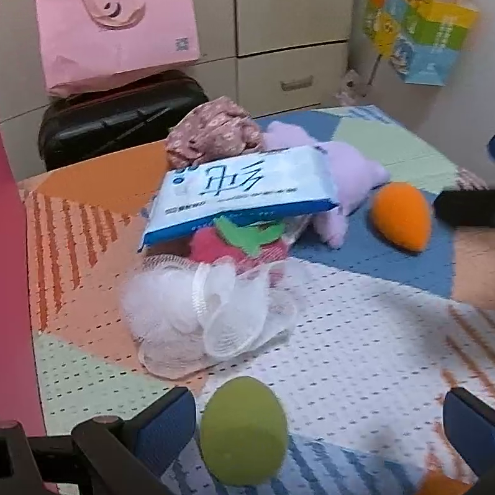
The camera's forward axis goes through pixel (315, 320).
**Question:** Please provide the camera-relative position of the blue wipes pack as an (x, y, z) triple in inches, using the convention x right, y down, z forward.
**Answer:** (-1.2, -2.4, 11.1)

